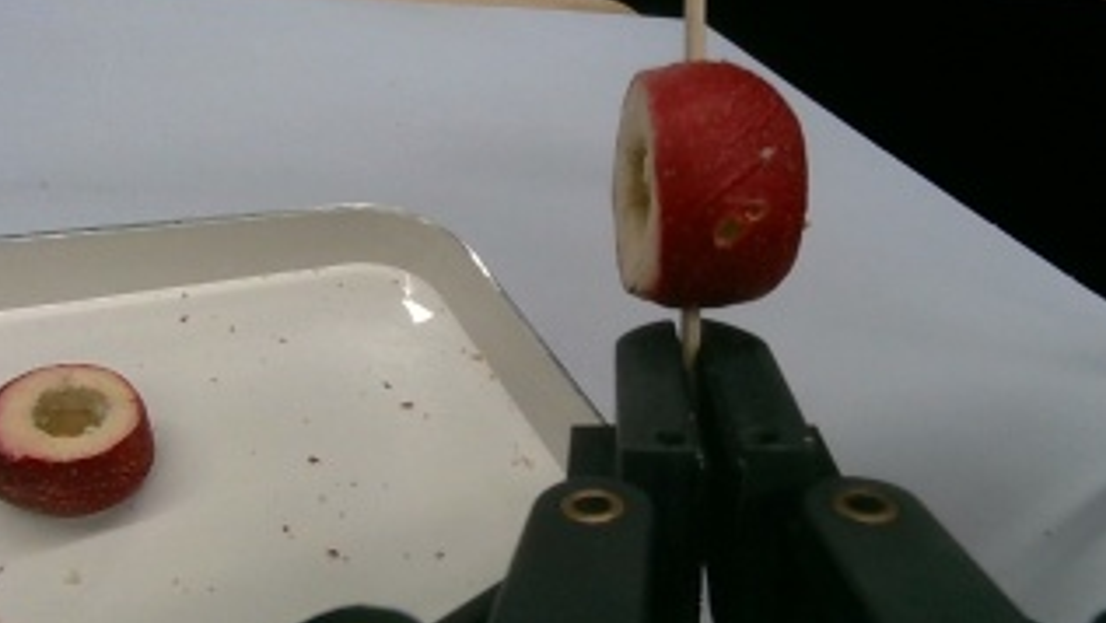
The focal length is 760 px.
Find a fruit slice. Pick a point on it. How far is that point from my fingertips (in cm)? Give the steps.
Where the fingertips would meet: pixel (671, 393), depth ≈ 11.4 cm
Fruit slice: pixel (61, 435), depth ≈ 15.1 cm
Forward = object depth − fingertip depth = 15.1 − 11.4 = 3.7 cm
Right of the fingertips ≈ -11.9 cm
Down from the fingertips ≈ 1.1 cm
Distance = √(forward² + right² + down²) = √(3.7² + (-11.9)² + 1.1²) = 12.5 cm
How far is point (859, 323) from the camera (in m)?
0.304
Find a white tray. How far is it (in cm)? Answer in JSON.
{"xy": [365, 404], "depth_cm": 19.9}
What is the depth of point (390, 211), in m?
0.239
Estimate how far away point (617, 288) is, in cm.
27.6
